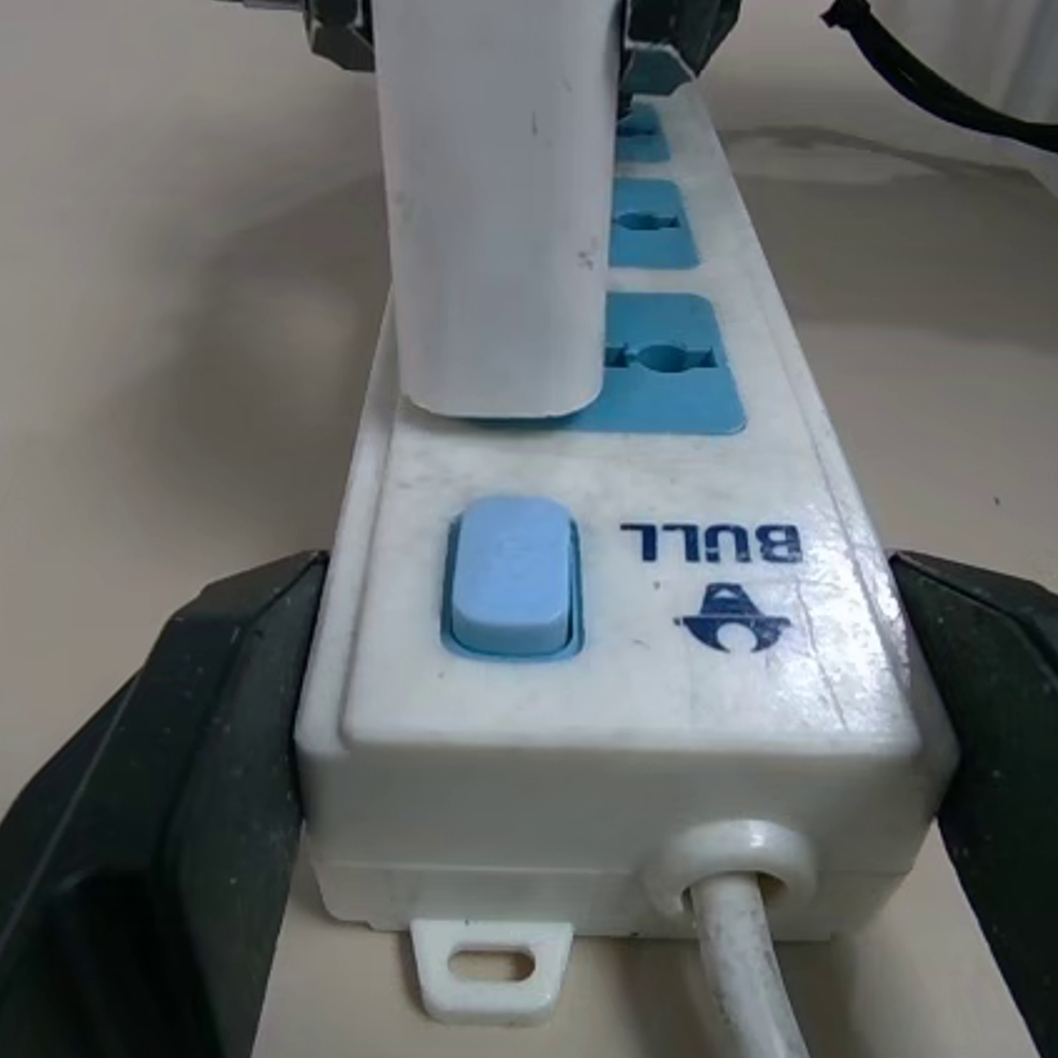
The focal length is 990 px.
> I'm curious how wide the blue switch at <513, 609> is.
A: 12 mm
B: 56 mm
C: 121 mm
D: 26 mm
A: 12 mm
> Checking: how far is the blue switch at <513, 609> from my camera right now?
A: 90 mm
B: 171 mm
C: 47 mm
D: 324 mm
A: 90 mm
